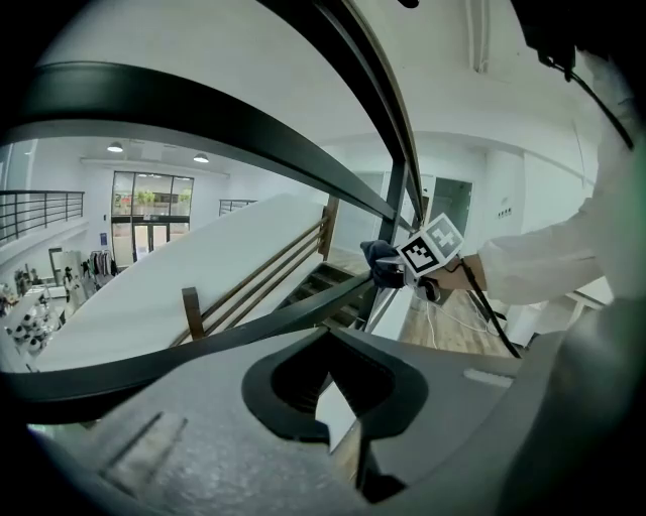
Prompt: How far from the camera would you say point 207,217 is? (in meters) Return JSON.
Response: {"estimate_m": 5.7}

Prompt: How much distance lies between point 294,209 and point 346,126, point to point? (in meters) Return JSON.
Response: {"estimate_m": 1.6}

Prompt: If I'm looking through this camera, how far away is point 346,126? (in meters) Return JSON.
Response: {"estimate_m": 2.0}

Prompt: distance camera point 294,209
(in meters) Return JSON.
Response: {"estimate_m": 1.9}

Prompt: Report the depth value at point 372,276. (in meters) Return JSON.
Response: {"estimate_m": 0.4}

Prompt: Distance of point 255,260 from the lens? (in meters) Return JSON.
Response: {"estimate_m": 1.7}

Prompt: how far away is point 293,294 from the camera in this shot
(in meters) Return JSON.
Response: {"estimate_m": 2.1}

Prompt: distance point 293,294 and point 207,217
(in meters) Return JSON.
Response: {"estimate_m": 6.4}

